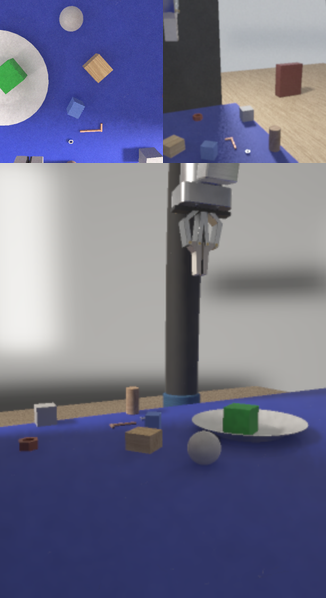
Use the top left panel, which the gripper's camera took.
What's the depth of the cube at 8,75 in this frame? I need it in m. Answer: Approx. 0.298m
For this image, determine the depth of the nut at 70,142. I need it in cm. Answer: Approx. 39.5cm
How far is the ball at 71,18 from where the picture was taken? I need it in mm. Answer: Approx. 301mm
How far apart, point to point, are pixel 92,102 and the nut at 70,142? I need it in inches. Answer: Approx. 4.1in
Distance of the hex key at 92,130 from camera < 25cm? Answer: No
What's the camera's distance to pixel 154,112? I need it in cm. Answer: Approx. 41.1cm
